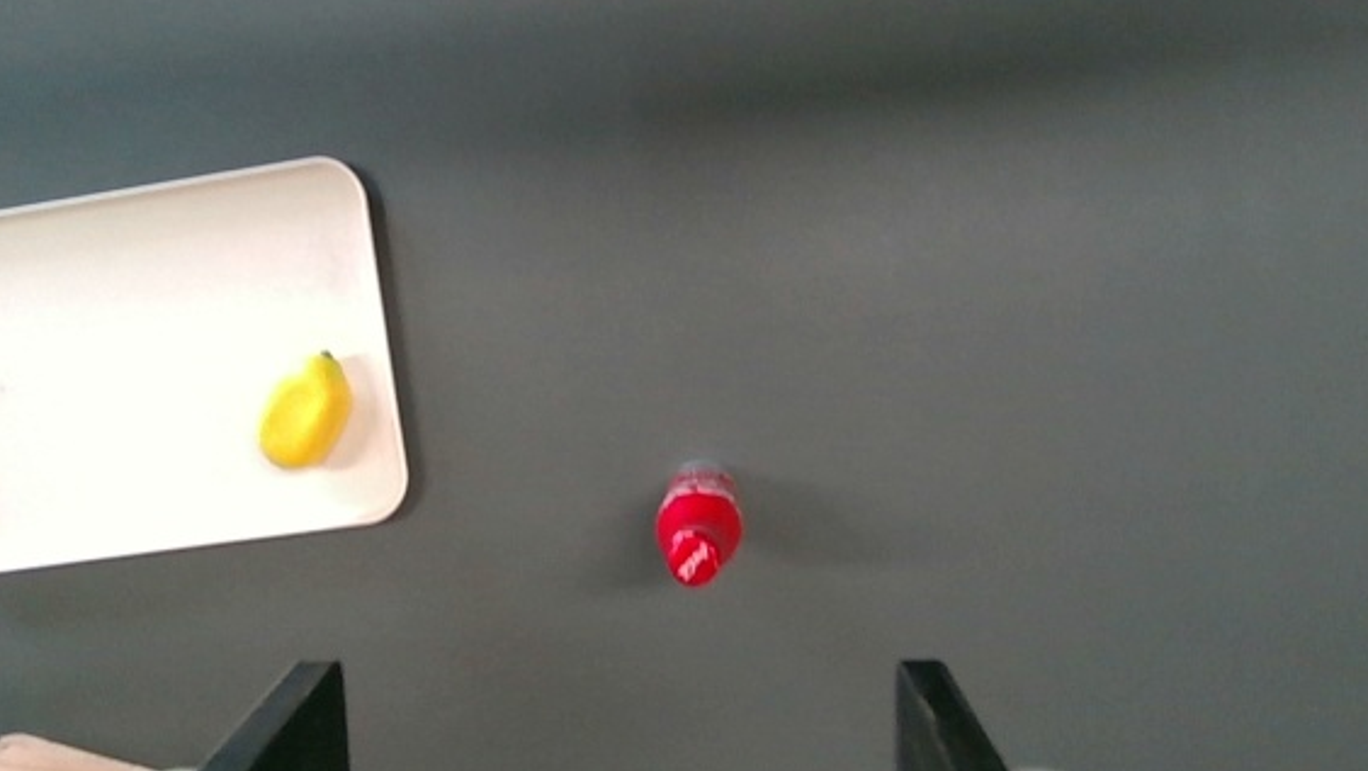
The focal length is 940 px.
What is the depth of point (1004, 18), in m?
0.652
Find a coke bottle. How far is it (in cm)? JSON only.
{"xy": [698, 528], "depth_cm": 54.8}
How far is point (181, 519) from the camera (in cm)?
69.6
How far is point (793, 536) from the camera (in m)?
0.672
